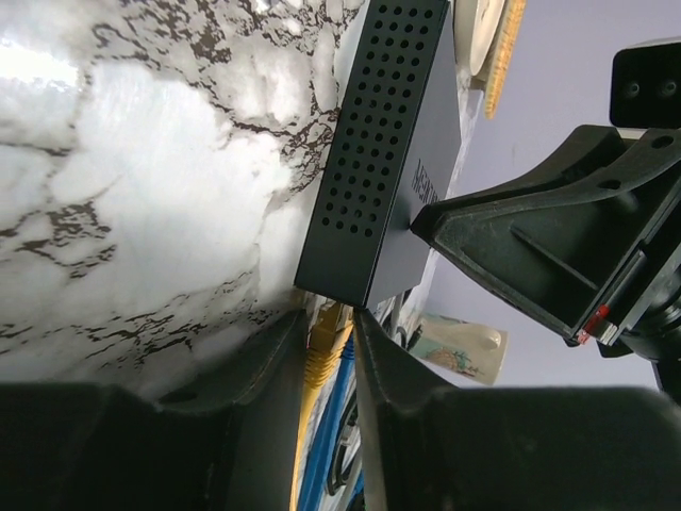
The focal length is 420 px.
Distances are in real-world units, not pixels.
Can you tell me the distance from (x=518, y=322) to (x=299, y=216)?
680 mm

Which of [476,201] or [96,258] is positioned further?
[476,201]

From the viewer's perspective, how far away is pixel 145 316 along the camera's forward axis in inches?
3.03

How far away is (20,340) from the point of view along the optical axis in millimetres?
55

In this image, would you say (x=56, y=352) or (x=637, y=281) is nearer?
(x=56, y=352)

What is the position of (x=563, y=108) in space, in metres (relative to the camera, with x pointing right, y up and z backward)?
(0.349, 0.242, -0.655)

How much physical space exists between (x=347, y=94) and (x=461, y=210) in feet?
0.21

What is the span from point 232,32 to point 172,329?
0.194ft

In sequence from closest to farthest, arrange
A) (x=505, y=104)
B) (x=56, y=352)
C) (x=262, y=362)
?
(x=56, y=352) < (x=262, y=362) < (x=505, y=104)

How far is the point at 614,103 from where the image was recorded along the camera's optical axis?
0.23 meters

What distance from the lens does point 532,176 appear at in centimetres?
19.7

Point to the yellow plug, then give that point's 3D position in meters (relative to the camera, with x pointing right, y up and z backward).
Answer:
(326, 330), at (-0.006, -0.025, -0.151)

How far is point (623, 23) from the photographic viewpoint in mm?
614

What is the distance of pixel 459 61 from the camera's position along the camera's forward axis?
0.30 metres

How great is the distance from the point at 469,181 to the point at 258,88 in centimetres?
68.0

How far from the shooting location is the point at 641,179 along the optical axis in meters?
0.17

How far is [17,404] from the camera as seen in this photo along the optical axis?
0.04 metres

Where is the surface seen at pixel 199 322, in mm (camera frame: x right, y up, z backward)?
(-33, -14, -94)
